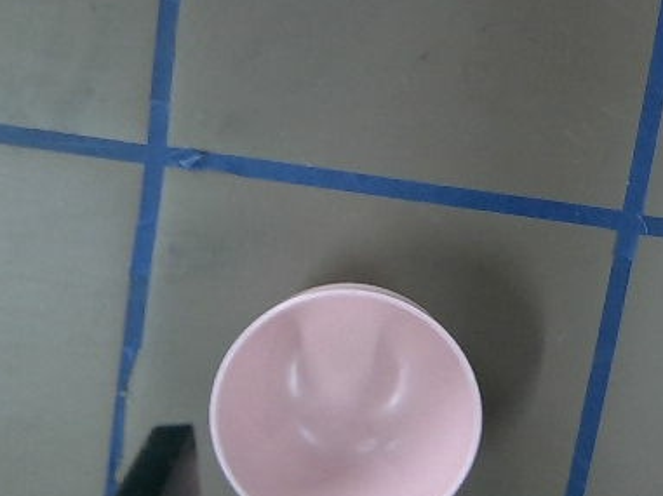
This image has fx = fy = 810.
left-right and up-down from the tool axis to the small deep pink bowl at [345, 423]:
left 3.1 centimeters, down 10.8 centimeters
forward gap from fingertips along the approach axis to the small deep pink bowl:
24.1 centimeters
